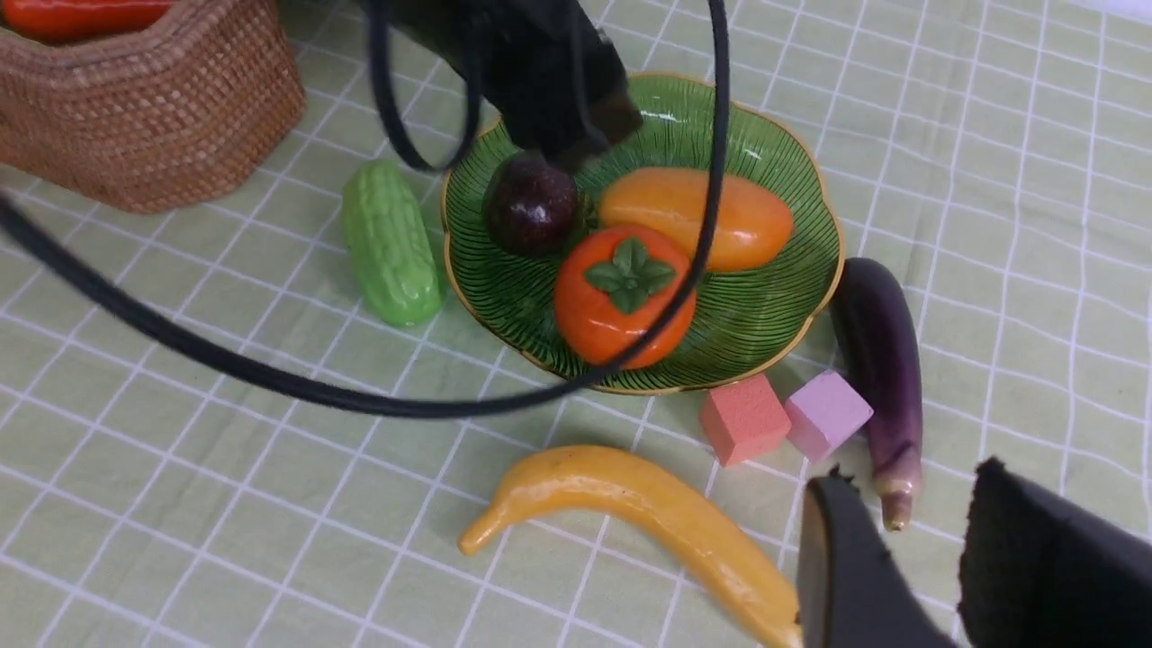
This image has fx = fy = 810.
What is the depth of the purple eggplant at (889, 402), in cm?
49.4
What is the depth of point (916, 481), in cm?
44.5
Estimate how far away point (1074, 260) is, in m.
0.56
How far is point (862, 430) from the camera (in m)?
0.49
